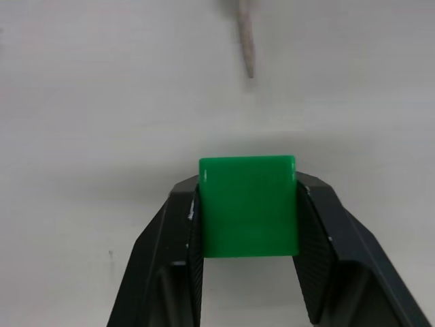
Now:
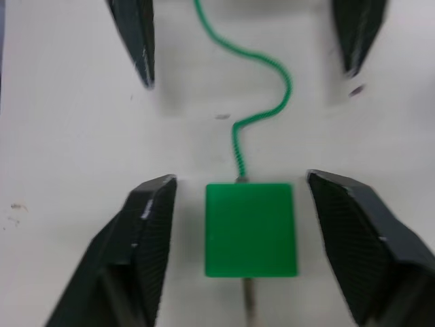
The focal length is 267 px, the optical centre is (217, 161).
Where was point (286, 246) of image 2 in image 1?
moved
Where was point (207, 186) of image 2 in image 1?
moved
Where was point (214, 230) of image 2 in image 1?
moved
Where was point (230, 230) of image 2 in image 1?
moved
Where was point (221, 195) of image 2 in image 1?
moved
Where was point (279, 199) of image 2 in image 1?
moved
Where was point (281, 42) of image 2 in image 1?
out of view
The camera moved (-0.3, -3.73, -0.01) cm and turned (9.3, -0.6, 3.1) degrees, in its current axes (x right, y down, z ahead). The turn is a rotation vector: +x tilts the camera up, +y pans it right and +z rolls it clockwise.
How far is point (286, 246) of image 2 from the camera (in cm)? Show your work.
Match in image 1: it moved, so can't triangulate
Depth ≈ 8.6 cm
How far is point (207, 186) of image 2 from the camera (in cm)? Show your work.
Match in image 1: it moved, so can't triangulate
Depth ≈ 9.5 cm
